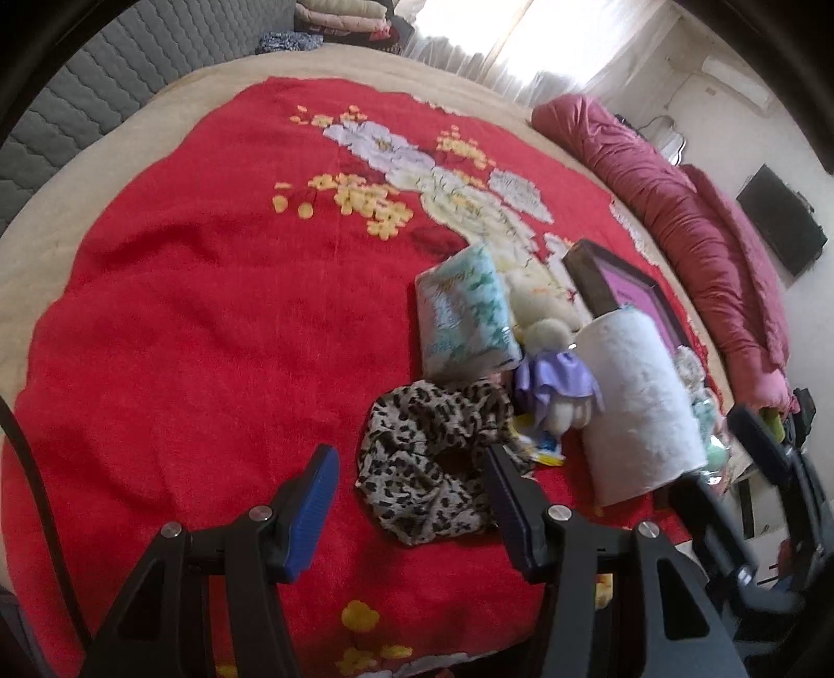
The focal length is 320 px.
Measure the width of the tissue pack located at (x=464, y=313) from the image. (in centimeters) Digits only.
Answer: 5
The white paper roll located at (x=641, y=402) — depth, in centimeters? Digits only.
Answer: 16
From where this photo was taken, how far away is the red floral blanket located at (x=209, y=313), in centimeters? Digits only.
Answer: 15
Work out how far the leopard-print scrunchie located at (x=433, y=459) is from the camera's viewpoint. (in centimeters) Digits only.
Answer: 15
